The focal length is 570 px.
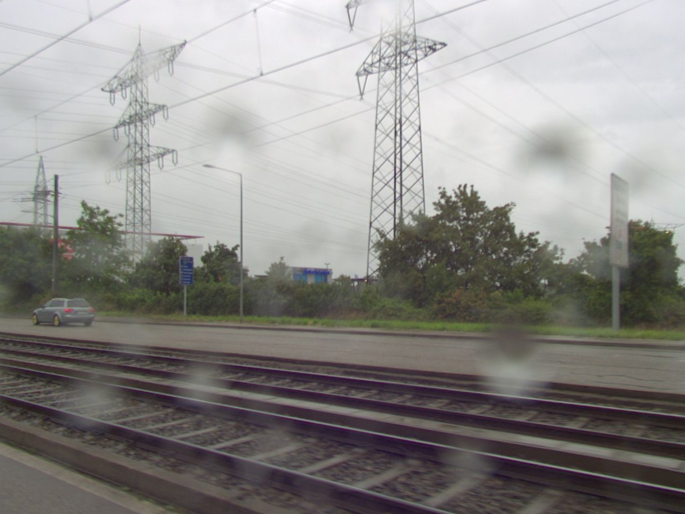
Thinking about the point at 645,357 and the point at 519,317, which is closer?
the point at 645,357

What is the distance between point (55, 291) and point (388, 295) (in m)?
29.3

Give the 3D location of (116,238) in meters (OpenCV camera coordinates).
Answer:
(-19.15, -1.52, 48.71)

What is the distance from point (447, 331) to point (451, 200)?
14754mm

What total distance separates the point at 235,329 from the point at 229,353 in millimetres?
13066

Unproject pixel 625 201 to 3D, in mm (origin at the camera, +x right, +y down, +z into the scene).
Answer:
(10739, -2041, 21971)

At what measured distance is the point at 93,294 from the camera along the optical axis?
47210 millimetres

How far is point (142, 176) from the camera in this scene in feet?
245

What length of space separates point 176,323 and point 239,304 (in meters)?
4.17

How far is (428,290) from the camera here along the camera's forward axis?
35.2 metres

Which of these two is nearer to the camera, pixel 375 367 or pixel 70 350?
pixel 375 367

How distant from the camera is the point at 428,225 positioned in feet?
120

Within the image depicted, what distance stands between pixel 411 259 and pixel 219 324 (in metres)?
12.4

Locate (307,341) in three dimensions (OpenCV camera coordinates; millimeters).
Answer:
(-1271, 2986, 20665)

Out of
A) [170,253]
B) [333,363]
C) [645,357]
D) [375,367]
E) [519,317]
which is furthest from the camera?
[170,253]

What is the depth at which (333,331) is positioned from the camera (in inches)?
1118

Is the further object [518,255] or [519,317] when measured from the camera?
[518,255]

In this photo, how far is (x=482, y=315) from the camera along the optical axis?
99.7 ft

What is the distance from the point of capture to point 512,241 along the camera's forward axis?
37.7 meters

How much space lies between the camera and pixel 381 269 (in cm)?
3822

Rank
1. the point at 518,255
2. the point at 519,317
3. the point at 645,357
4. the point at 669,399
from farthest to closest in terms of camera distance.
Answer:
the point at 518,255
the point at 519,317
the point at 645,357
the point at 669,399

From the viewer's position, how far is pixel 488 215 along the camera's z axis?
37.9m

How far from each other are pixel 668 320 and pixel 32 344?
27.3 metres
